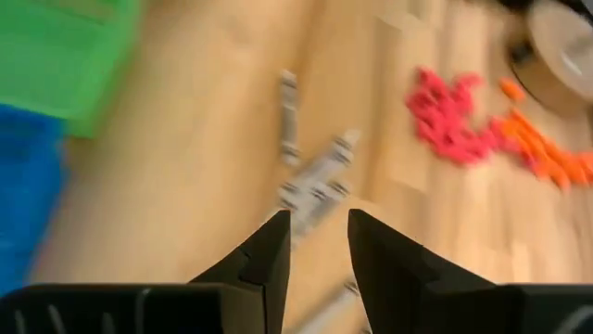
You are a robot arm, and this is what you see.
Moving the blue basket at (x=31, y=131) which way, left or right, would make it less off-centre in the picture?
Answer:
right
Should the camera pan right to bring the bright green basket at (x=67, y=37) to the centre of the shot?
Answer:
no
